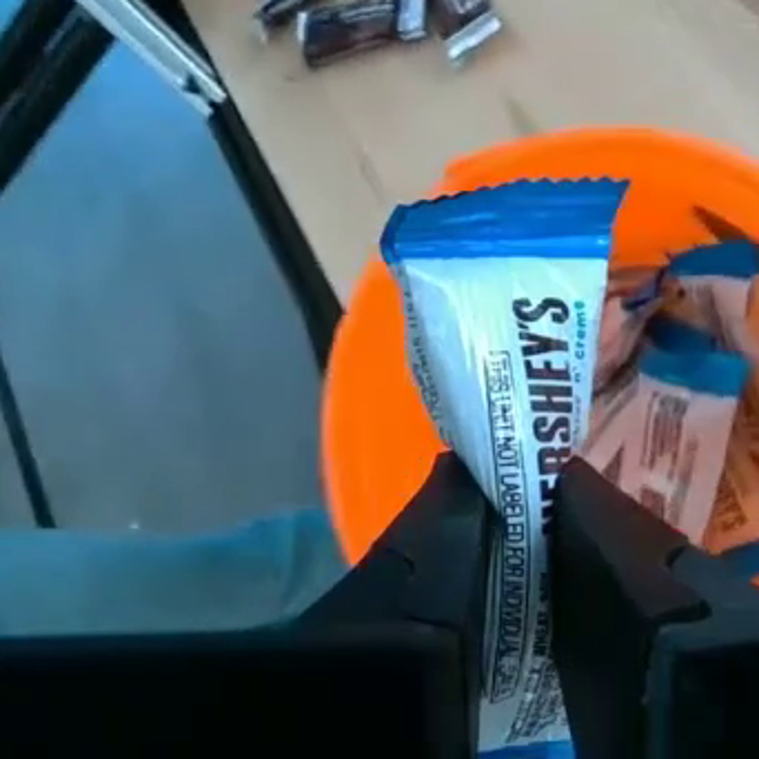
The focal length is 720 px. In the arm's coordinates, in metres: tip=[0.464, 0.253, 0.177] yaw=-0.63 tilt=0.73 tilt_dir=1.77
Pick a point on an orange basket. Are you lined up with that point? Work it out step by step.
Orange basket: at (702, 194)
Spot straight below the gripper: (715, 463)
Error right in the picture ≈ 0.007 m
Error up in the picture ≈ 0.071 m
Picture right, in the arm's axes = (cos(yaw), sin(yaw)) = (cos(-0.63), sin(-0.63)) = (0.808, -0.589)
Picture up, in the arm's axes = (-sin(yaw), cos(yaw)) = (0.589, 0.808)
Move = error right × picture right + error up × picture up = 0.007 × (0.808, -0.589) + 0.071 × (0.589, 0.808) = (0.047, 0.053) m
Target = tip + move = (0.464, 0.253) + (0.047, 0.053) = (0.511, 0.306) m
Length of the move = √(0.047² + 0.053²) = 0.071 m
Lined up (within 0.02 m)? 0.071 ≥ 0.02, so no
